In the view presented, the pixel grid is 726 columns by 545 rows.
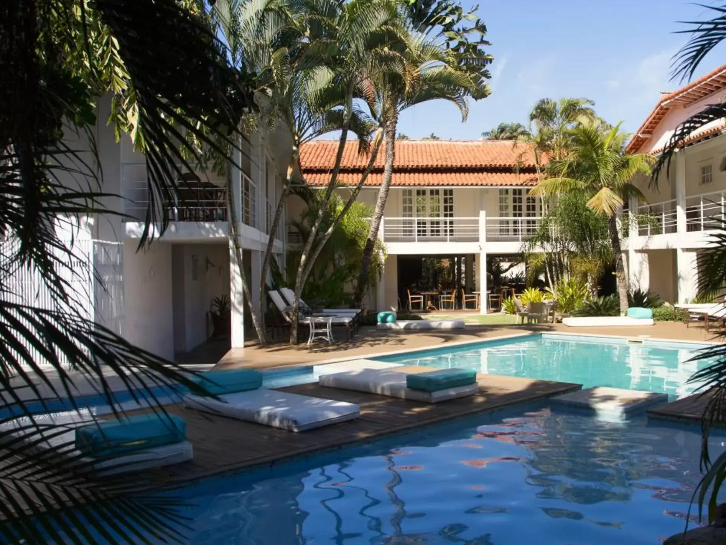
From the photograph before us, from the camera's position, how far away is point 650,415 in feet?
33.4

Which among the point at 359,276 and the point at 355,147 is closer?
the point at 359,276

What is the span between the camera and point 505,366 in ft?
53.4

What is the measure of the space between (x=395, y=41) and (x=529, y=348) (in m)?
7.72

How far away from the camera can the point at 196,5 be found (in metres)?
6.14

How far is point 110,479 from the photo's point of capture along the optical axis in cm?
235

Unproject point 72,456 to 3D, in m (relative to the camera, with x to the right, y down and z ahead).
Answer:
(-0.82, 0.52, 2.37)

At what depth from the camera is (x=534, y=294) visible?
941 inches

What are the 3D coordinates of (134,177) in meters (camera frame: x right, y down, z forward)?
(-4.50, -1.90, 16.37)

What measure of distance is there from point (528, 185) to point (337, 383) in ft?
60.0

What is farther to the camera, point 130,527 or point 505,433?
point 505,433

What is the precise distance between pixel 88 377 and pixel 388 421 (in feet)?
26.3

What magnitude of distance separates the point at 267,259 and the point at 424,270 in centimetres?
1638

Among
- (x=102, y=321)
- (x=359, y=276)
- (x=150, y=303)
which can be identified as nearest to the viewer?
(x=102, y=321)

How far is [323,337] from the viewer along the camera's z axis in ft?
61.8

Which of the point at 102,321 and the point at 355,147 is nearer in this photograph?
the point at 102,321

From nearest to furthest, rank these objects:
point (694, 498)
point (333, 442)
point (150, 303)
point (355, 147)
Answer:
point (694, 498) → point (333, 442) → point (150, 303) → point (355, 147)

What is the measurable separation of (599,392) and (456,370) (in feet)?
6.91

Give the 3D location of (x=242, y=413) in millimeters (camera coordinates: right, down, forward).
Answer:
(-1433, 1694, 9920)

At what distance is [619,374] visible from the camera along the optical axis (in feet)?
47.9

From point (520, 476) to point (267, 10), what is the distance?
11120 mm

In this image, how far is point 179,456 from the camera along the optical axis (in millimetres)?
8050

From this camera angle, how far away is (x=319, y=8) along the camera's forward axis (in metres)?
16.9
